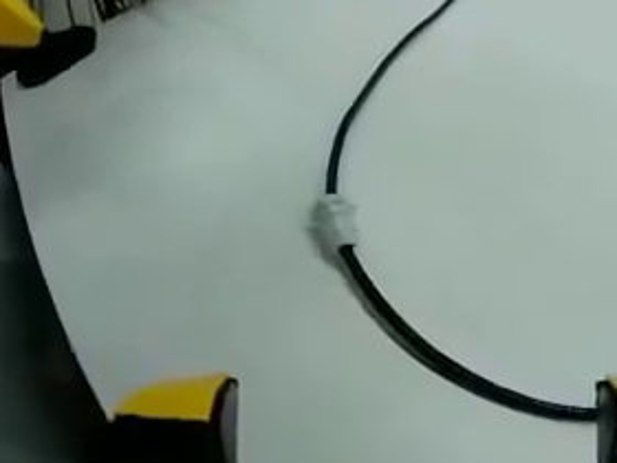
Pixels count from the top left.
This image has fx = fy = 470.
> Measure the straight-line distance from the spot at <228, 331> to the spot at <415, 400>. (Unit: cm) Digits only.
9.5
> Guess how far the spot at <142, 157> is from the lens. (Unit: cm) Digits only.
31.9
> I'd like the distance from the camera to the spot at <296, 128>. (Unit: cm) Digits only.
31.8
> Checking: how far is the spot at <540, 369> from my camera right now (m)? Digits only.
0.190
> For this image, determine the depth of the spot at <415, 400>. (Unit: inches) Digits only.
7.6
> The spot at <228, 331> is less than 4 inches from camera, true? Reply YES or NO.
NO.
